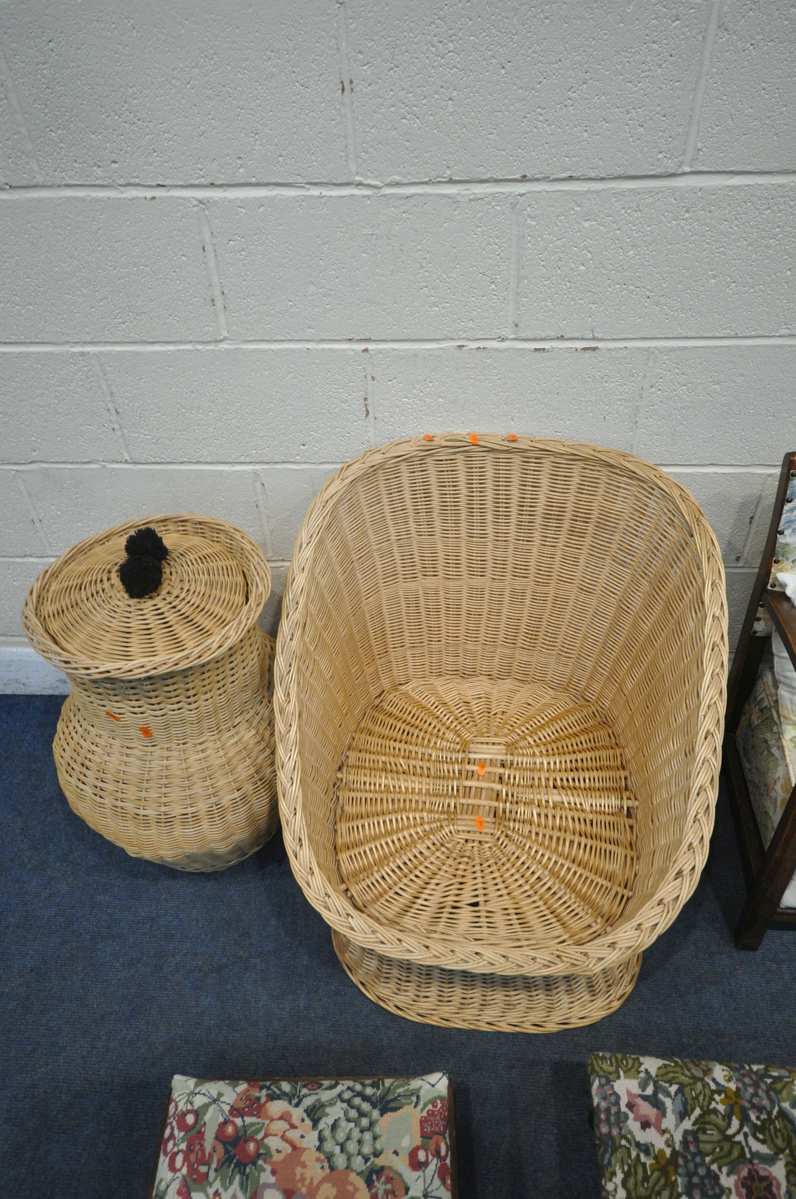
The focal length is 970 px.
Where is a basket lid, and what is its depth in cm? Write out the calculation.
Pixel: (157, 619)
Edges: (25, 628), (267, 571)
Size in pixels = √((267 - 25)² + (628 - 571)²) = 249 px
True size ≈ 36.0 cm
Distance = focal length × true size / size in pixels = 970 × 36.0 / 249 = 140.2 cm
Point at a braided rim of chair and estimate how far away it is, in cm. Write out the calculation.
Pixel: (701, 769)
Edges: (500, 438), (514, 970)
Size in pixels = √((514 - 500)² + (970 - 438)²) = 532 px
True size ≈ 67.8 cm
Distance = focal length × true size / size in pixels = 970 × 67.8 / 532 = 123.6 cm
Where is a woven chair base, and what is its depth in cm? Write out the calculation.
Pixel: (486, 992)
Edges: (349, 977), (620, 1004)
Size in pixels = √((620 - 349)² + (1004 - 977)²) = 272 px
True size ≈ 39.4 cm
Distance = focal length × true size / size in pixels = 970 × 39.4 / 272 = 140.5 cm
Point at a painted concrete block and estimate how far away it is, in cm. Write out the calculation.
Pixel: (363, 268)
Edges: (220, 265), (507, 268)
Size in pixels = √((507 - 220)² + (268 - 265)²) = 287 px
True size ≈ 42.1 cm
Distance = focal length × true size / size in pixels = 970 × 42.1 / 287 = 142.3 cm
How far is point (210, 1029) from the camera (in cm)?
146.7
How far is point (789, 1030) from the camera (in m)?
1.436
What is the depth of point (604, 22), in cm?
124.3
